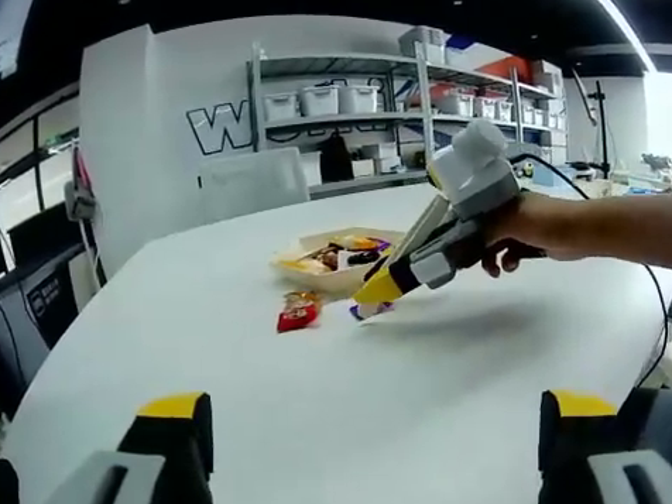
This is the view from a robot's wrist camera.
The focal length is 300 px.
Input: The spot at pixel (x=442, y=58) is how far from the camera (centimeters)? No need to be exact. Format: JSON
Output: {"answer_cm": 244}
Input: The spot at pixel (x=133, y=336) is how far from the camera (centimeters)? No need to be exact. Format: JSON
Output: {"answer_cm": 33}
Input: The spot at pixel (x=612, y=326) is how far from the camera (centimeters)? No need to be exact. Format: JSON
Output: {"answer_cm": 20}
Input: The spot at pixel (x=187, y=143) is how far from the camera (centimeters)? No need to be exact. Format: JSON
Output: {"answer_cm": 234}
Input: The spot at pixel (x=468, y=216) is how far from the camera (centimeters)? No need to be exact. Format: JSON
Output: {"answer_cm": 23}
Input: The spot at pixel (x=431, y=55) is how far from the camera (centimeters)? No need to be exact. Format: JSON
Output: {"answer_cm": 240}
